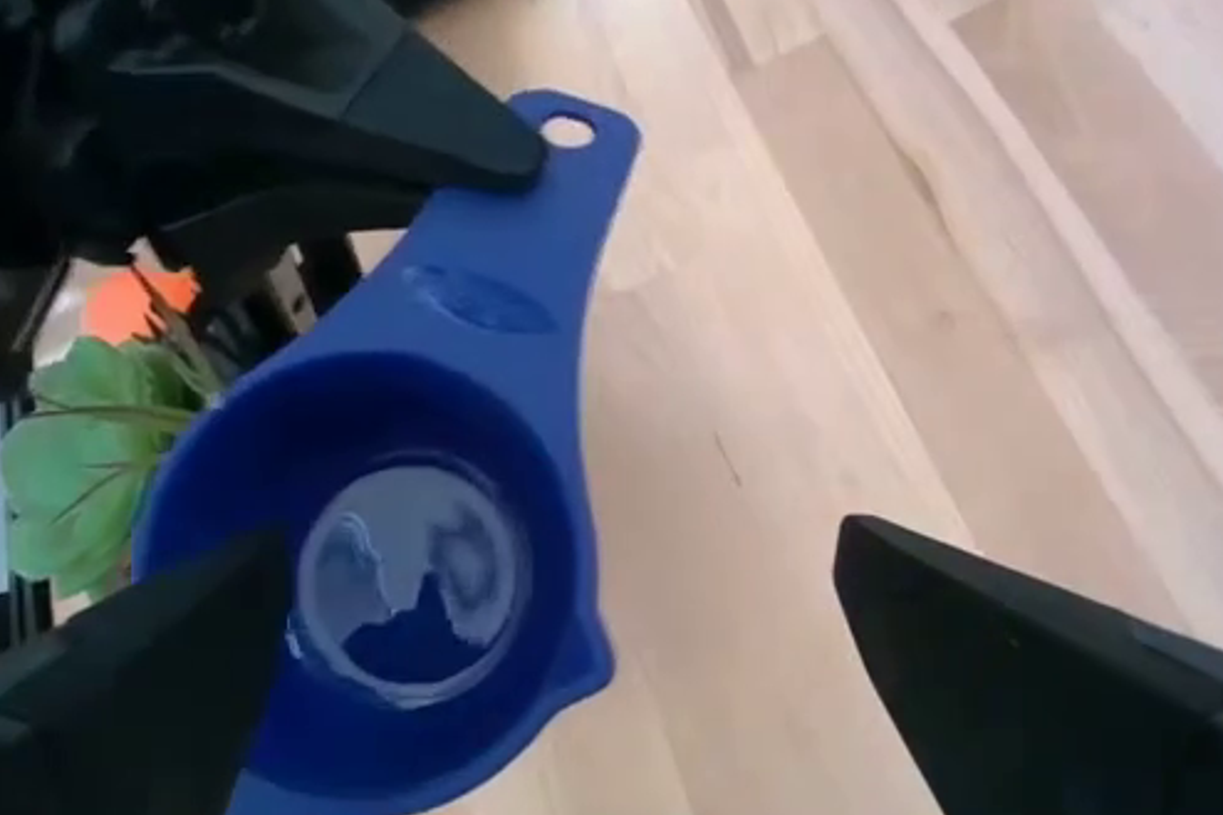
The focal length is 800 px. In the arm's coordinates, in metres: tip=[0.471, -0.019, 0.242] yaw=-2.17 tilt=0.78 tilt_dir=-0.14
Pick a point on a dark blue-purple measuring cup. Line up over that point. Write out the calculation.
Dark blue-purple measuring cup: pixel (417, 397)
Where the gripper would land: (783, 646)
Gap right in the picture ≈ -0.033 m
Gap up in the picture ≈ 0.031 m
Picture right, in the arm's axes = (cos(yaw), sin(yaw)) = (cos(-2.17), sin(-2.17)) = (-0.564, -0.826)
Picture up, in the arm's axes = (-sin(yaw), cos(yaw)) = (0.826, -0.564)
Move = gap right · picture right + gap up · picture up = -0.033 · (-0.564, -0.826) + 0.031 · (0.826, -0.564) = (0.044, 0.010) m
Target = tip + move = (0.471, -0.019) + (0.044, 0.010) = (0.515, -0.009) m
Length of the move = √(0.044² + 0.010²) = 0.045 m
Lined up already (within 0.02 m)? 0.045 ≥ 0.02, so no
